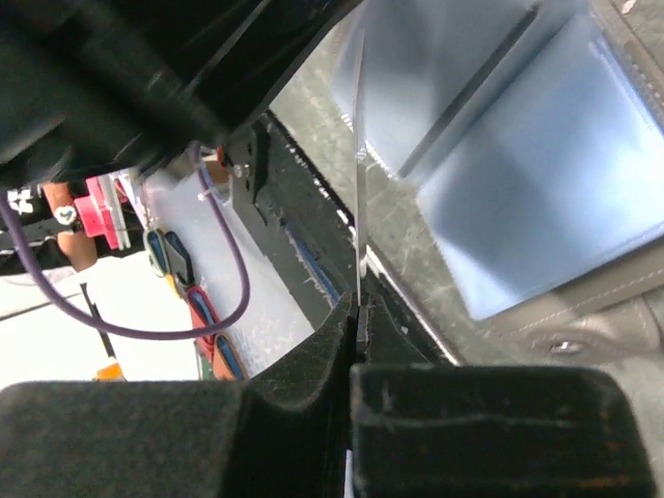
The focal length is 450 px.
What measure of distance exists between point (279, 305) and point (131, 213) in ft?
3.443

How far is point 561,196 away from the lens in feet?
0.429

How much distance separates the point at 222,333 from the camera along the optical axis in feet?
2.092

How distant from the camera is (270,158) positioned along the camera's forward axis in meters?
0.329

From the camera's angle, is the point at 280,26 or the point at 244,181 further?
the point at 244,181

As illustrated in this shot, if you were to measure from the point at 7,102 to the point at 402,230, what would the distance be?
0.157 metres

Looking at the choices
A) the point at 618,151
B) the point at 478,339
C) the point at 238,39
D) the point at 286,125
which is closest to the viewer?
the point at 618,151

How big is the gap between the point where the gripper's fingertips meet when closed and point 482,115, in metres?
0.076

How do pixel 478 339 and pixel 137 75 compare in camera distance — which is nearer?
pixel 137 75

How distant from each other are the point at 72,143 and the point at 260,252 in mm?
273

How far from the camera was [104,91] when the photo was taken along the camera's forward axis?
0.122 meters

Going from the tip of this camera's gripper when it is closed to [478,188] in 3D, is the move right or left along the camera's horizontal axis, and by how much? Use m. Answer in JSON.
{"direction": "right", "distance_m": 0.042}

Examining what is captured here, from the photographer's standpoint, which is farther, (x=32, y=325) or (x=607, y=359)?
(x=32, y=325)

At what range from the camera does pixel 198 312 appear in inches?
25.90

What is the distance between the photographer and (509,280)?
0.154 meters

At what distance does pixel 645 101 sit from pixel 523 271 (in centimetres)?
6.5

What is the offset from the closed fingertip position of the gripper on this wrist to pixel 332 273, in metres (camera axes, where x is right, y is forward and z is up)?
(-0.010, 0.150, 0.002)

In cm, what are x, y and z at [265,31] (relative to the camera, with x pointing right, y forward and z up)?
(-2.0, 14.0, 6.7)

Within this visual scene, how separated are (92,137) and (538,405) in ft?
0.428

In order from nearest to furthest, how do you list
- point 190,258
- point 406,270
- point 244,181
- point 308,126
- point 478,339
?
point 478,339
point 406,270
point 308,126
point 244,181
point 190,258

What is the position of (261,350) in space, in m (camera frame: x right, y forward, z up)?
(-0.075, 0.501, -0.110)

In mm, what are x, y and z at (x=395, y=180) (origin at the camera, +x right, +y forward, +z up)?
(31, 214, 33)

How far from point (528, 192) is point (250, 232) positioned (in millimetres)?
297

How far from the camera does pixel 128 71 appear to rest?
12.0 cm

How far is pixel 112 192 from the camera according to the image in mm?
1257

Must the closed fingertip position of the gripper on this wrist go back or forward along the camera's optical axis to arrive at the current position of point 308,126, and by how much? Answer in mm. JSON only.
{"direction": "forward", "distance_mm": 122}

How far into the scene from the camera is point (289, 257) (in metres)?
0.342
